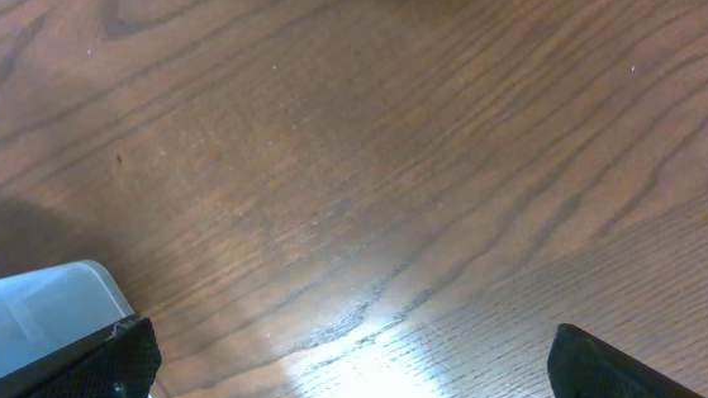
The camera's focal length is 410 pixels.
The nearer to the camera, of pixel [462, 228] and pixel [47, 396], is pixel [47, 396].
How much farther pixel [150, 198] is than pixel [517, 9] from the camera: 3.6 centimeters.
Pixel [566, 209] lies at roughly 24.2 centimeters from the camera.
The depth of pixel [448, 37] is 23.7 centimeters.
